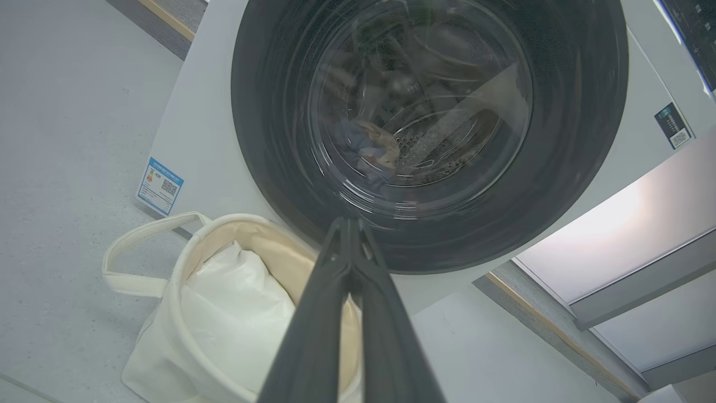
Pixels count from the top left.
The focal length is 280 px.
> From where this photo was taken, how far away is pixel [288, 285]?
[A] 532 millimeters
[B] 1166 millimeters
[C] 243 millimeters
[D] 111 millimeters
[A] 532 millimeters
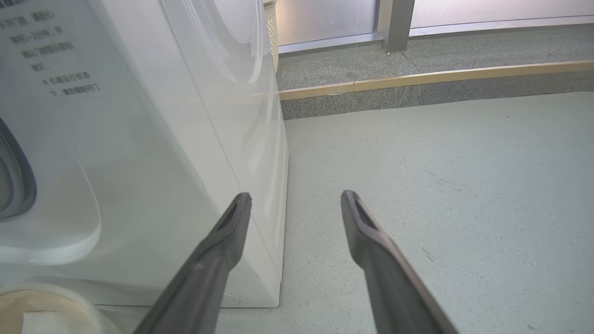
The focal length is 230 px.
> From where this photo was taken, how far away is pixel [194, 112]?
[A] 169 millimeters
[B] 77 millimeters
[A] 169 millimeters
